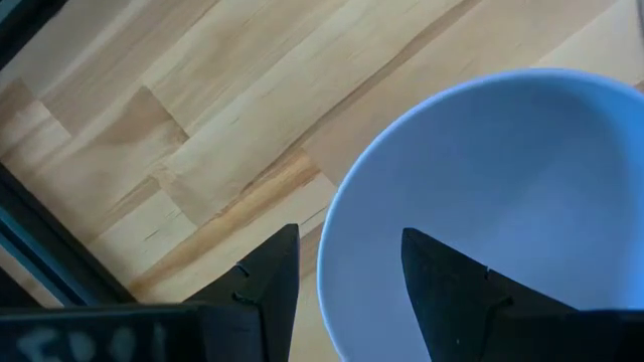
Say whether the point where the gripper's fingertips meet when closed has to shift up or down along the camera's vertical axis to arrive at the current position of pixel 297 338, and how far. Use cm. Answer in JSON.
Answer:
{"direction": "down", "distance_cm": 8.3}

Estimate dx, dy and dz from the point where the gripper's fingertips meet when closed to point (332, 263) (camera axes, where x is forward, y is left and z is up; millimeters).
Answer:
(16, 7, -12)

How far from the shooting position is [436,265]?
8.0cm

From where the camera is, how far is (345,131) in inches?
7.17

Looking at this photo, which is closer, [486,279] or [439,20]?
[486,279]

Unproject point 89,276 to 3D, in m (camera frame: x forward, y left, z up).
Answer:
(0.199, 0.145, -0.057)

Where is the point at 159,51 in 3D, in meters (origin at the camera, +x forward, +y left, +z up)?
(0.176, 0.090, 0.072)

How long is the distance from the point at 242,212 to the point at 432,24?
0.485 feet

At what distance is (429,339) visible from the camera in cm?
8.5

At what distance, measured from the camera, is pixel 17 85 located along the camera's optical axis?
0.598 ft

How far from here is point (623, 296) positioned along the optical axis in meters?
0.14

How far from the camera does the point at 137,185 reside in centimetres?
19.3

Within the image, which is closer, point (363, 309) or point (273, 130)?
point (363, 309)

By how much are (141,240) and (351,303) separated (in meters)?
0.14

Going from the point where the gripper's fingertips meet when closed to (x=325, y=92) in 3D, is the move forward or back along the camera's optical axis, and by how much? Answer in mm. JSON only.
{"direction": "forward", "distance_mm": 68}

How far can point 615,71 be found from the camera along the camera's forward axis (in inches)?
6.72

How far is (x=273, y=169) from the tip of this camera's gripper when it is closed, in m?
0.09

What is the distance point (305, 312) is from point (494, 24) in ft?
0.65

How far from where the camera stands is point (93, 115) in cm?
18.5

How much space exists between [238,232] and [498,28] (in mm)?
183

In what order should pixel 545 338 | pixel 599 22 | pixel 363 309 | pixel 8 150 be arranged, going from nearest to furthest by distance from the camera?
1. pixel 545 338
2. pixel 363 309
3. pixel 599 22
4. pixel 8 150

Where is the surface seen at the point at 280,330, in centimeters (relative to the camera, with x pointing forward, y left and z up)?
(7.7, 1.1, -3.5)

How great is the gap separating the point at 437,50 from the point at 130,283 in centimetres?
23.1

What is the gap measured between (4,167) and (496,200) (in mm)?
279

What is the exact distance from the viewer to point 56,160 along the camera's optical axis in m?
0.19

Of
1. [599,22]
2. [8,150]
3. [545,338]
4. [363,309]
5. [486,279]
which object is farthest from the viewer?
[8,150]

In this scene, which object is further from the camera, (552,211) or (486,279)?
(552,211)
